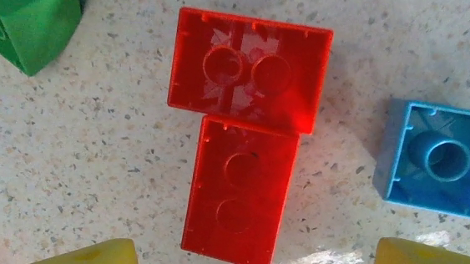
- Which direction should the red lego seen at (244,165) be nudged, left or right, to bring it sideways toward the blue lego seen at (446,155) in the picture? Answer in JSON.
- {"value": "right"}
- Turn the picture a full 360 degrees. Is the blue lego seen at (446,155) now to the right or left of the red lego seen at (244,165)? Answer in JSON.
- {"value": "right"}
